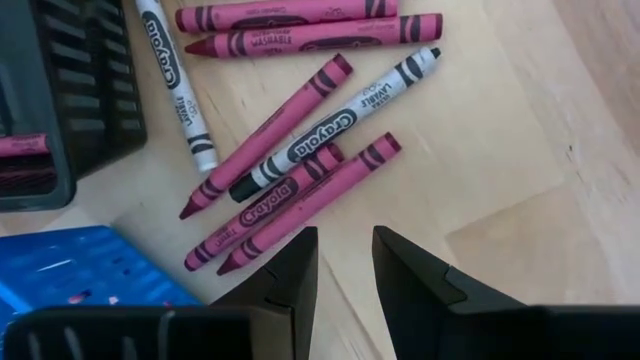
Prompt: Which is nearer to us in this shot, the spot at pixel (581, 87) or the spot at pixel (158, 123)?
Response: That would be the spot at pixel (581, 87).

Prompt: At what distance from the camera does the table at (480, 130) appear? [cm]
Response: 11.2cm.

Prompt: Work out how far the spot at pixel (47, 337) is from the camera's viewpoint. [cm]
Response: 3.5cm or so.

